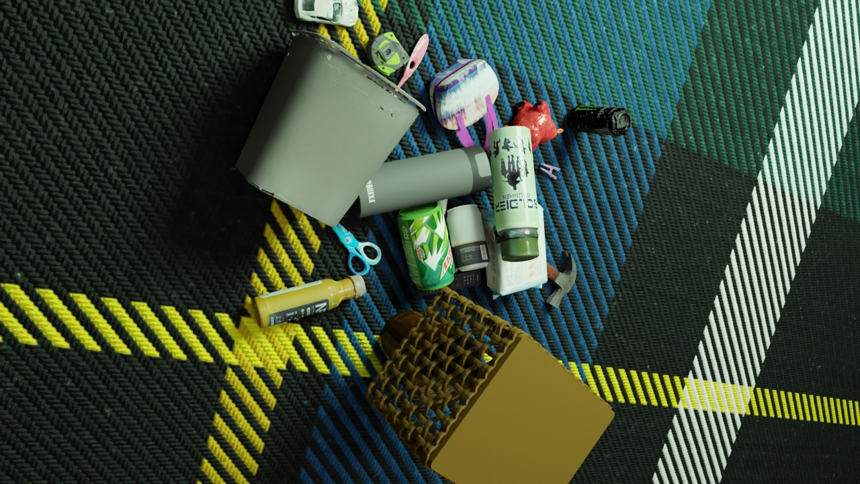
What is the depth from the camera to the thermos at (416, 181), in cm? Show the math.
Opposite edges: (358, 197), (490, 169)
True span across the view ≈ 23.1 cm
Span in pixels = √((490 − 358)² + (197 − 169)²) = 135 px
Focal length ≈ 620 px
Depth = focal length × true span ÷ span in pixels = 620 × 23.1 ÷ 135 = 106.1 cm
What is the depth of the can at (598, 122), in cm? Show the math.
Opposite edges: (565, 118), (631, 123)
True span across the view ≈ 12.8 cm
Span in pixels = √((631 − 565)² + (123 − 118)²) = 66 px
Depth = focal length × true span ÷ span in pixels = 620 × 12.8 ÷ 66 = 120.2 cm
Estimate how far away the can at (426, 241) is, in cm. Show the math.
Opposite edges: (420, 205), (434, 290)
True span across the view ≈ 15.4 cm
Span in pixels = √((434 − 420)² + (290 − 205)²) = 86 px
Depth = focal length × true span ÷ span in pixels = 620 × 15.4 ÷ 86 = 111.0 cm
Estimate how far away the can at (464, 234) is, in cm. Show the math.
Opposite edges: (461, 205), (473, 270)
True span across the view ≈ 12.1 cm
Span in pixels = √((473 − 461)² + (270 − 205)²) = 66 px
Depth = focal length × true span ÷ span in pixels = 620 × 12.1 ÷ 66 = 113.7 cm
